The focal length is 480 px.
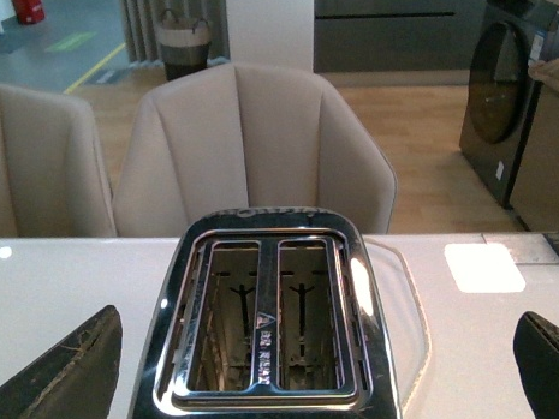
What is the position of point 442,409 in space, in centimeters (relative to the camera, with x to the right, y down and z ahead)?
(16.1, 19.8, 46.4)

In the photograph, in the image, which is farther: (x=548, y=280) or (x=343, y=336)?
(x=548, y=280)

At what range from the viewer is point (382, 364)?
11.03 inches

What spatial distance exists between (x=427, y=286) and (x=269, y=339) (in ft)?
1.237

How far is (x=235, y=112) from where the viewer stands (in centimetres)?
88.5

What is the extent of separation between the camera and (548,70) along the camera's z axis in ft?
5.463

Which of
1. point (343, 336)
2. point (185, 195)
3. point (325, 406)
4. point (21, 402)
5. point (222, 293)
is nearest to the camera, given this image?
point (21, 402)

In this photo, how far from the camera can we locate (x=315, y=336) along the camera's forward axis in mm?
428

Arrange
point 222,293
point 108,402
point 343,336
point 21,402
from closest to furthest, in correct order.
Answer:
point 21,402 < point 108,402 < point 343,336 < point 222,293

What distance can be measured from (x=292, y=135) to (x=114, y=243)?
376mm

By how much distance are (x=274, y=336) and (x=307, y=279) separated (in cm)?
11.3

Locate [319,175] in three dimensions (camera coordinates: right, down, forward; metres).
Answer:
(0.076, -0.064, 0.918)

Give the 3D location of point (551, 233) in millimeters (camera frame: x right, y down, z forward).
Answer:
(406, 36, 711)

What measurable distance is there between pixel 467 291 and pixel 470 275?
0.035 m

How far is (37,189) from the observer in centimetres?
84.2

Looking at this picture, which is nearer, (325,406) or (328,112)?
(325,406)

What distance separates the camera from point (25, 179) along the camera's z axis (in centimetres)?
84.7

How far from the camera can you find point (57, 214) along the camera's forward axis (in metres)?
0.834

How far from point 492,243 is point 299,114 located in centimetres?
40.5

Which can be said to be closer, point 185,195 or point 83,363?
point 83,363

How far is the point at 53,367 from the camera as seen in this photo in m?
0.077

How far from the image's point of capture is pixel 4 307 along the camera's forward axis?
60.8 centimetres

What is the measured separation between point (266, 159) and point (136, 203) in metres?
0.257
